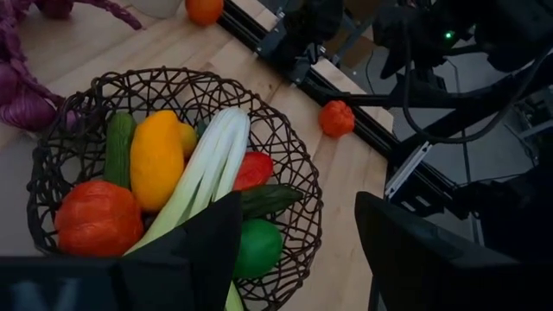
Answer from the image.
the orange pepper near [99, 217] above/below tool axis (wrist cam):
74 millimeters down
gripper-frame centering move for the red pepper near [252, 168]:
46 millimeters left, 89 millimeters down
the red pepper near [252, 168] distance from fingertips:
277 millimeters
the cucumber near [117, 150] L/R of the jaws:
Left
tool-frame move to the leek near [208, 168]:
92 millimeters left, 67 millimeters down, 204 millimeters forward
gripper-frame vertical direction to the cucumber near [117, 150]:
Down
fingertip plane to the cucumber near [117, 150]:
205 millimeters
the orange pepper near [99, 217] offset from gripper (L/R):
164 millimeters left
